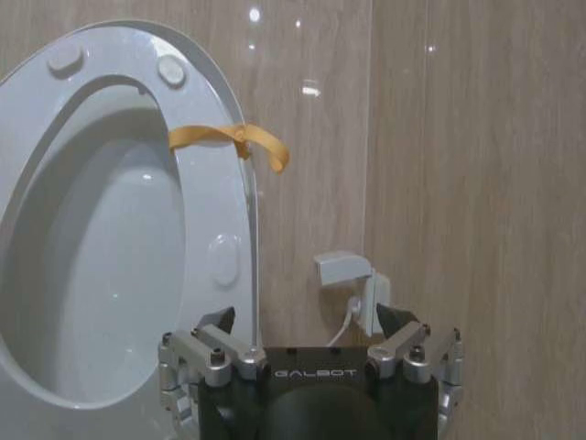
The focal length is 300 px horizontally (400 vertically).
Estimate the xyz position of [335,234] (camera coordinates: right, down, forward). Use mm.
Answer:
(102, 23, 763)

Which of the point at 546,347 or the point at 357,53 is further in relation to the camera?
the point at 357,53

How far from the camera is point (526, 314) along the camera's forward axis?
1.233ft

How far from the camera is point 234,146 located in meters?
0.378

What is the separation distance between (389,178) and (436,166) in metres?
0.142

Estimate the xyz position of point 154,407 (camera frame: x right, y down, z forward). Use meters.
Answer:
(-0.159, 0.156, 0.331)

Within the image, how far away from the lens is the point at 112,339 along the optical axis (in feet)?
1.298

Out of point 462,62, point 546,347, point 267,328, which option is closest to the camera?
point 546,347

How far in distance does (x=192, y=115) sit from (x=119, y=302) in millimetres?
216

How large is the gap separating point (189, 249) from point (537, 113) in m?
0.440

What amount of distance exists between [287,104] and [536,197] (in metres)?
0.541

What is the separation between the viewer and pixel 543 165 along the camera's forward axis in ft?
1.180

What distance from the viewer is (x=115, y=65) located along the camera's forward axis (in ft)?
1.252

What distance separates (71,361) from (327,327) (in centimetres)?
53.9

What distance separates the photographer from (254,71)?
0.745 meters

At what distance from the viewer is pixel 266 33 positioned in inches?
29.67

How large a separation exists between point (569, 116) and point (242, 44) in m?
0.650

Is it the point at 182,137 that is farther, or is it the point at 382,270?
the point at 382,270

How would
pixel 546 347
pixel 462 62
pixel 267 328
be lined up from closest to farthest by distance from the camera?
pixel 546 347 → pixel 462 62 → pixel 267 328

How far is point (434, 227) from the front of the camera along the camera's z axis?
20.95 inches

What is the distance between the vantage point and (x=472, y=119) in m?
0.474

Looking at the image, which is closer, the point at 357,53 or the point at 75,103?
the point at 75,103

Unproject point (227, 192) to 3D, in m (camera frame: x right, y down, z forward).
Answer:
(-0.082, -0.028, 0.361)
